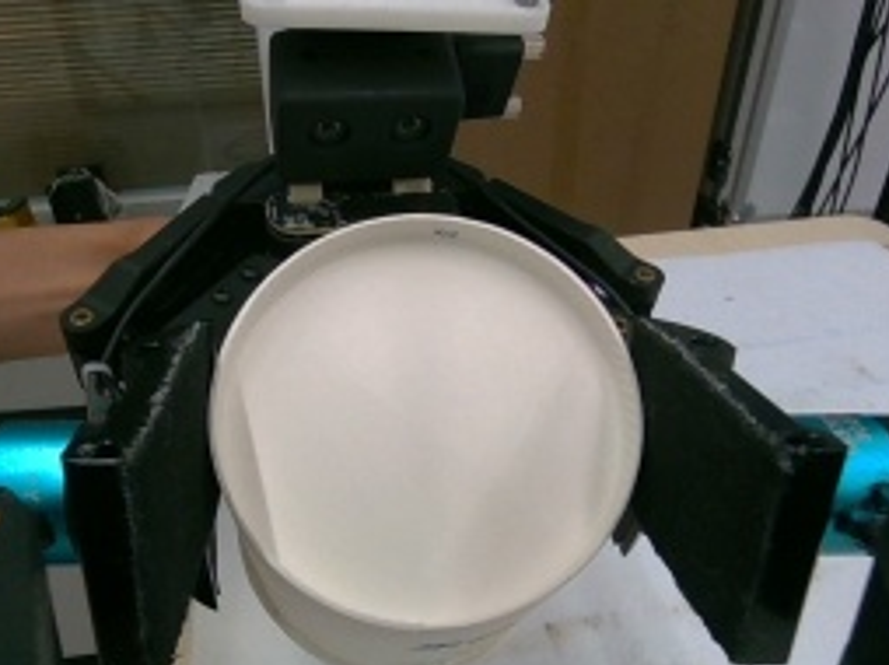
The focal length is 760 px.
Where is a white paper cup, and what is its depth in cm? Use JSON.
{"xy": [428, 428], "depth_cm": 10.0}
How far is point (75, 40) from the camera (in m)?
2.33
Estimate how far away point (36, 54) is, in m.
2.33
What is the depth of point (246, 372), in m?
0.10
